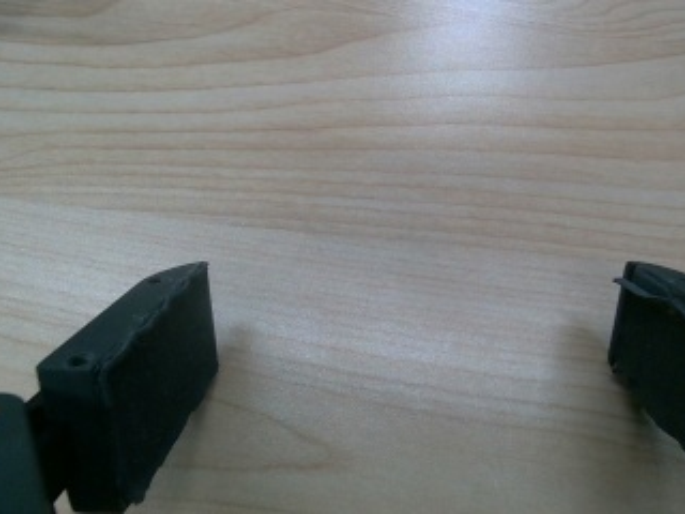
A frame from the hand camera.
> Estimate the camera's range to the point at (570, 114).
0.130 m
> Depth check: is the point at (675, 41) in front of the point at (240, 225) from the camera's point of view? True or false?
False
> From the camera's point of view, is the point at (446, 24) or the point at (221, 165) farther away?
The point at (446, 24)
